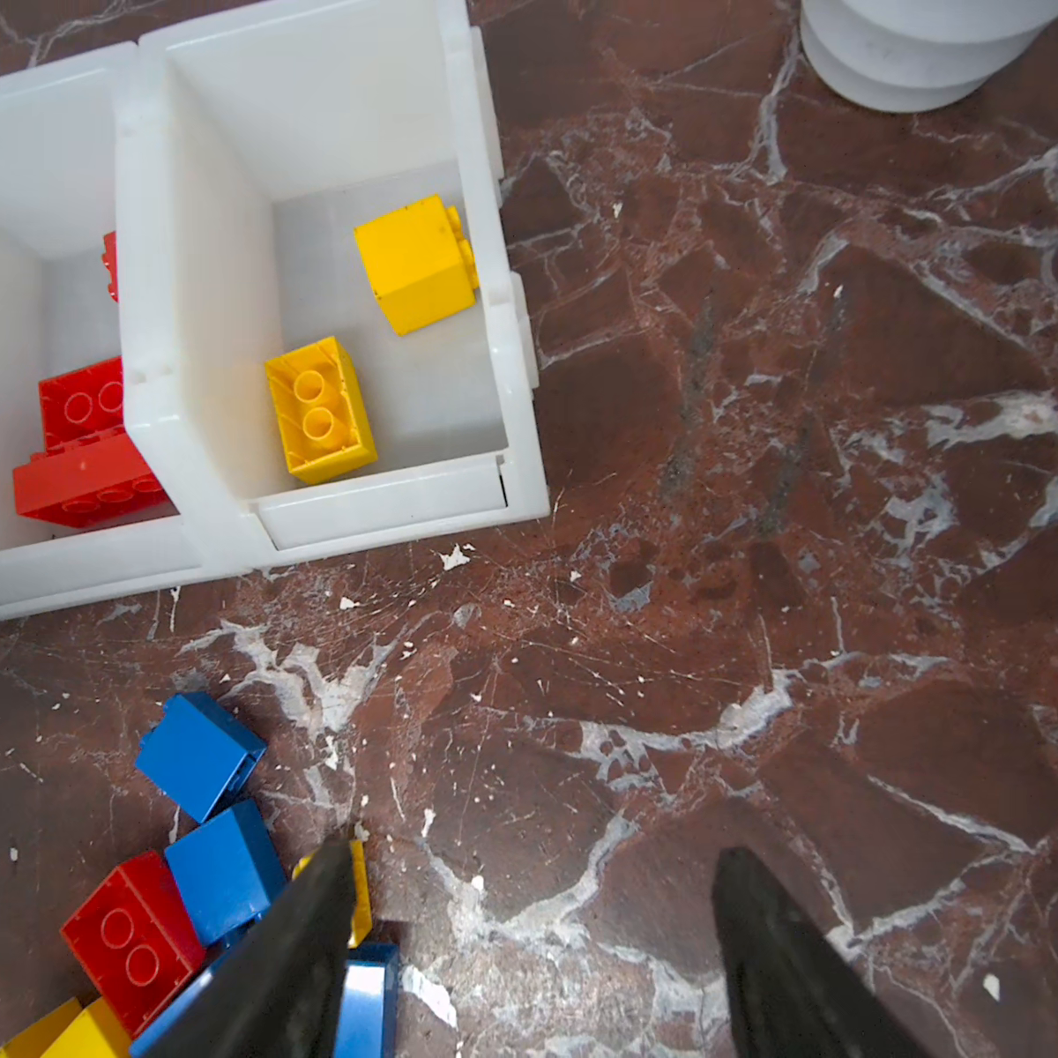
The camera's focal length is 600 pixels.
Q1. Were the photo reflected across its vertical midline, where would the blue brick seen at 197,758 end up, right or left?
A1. Right

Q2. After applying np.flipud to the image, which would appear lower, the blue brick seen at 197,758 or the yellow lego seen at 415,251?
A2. The yellow lego

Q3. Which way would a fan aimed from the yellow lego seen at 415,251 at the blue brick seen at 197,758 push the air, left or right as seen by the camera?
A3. Left

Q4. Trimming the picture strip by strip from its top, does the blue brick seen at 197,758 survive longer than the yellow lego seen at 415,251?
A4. Yes

